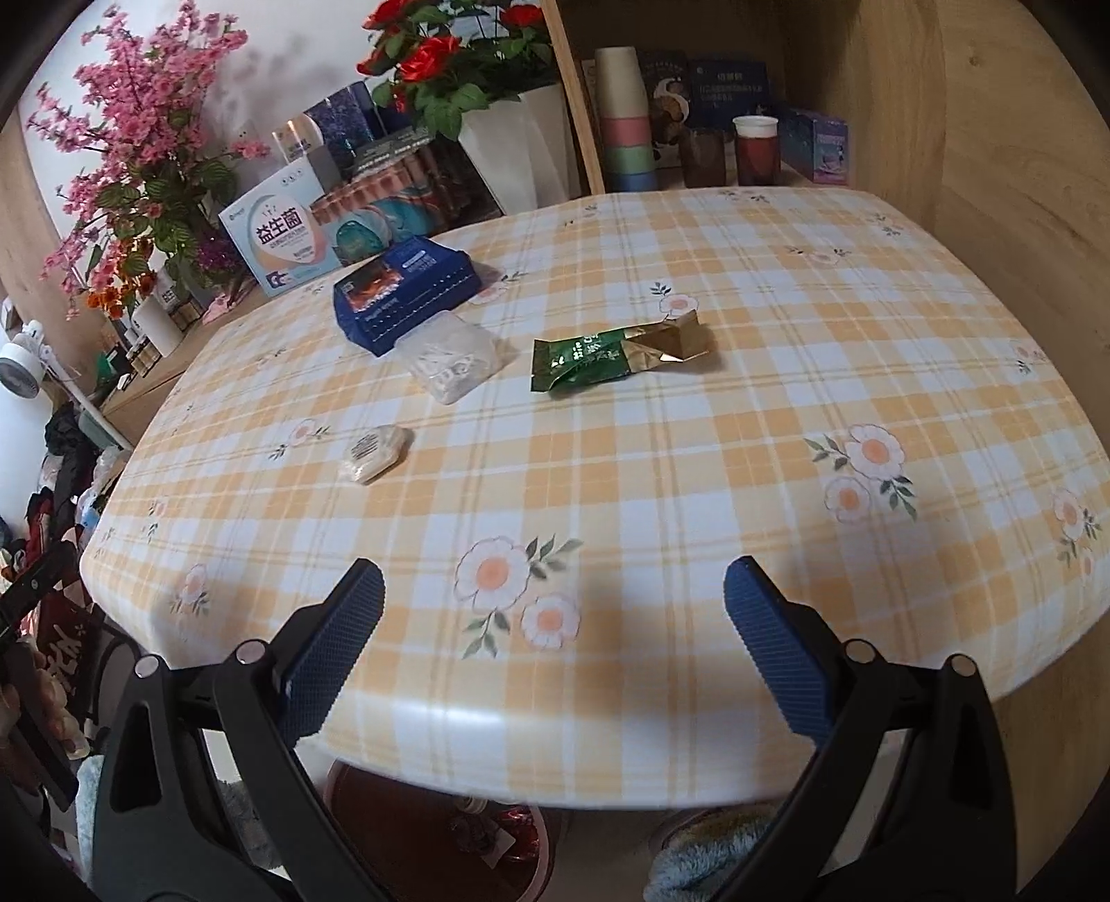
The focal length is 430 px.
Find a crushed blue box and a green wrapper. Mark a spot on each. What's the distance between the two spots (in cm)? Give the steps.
Crushed blue box: pixel (417, 279), depth ≈ 34.5 cm
Green wrapper: pixel (610, 355), depth ≈ 25.0 cm
Gap across the image ≈ 18.0 cm
Depth gap = 34.5 − 25.0 = 9.5 cm
Distance = √(gap across the image² + depth gap²) = √(18.0² + 9.5²) = 20.4 cm
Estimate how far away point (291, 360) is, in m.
0.415
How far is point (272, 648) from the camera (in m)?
0.066
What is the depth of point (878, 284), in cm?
27.3
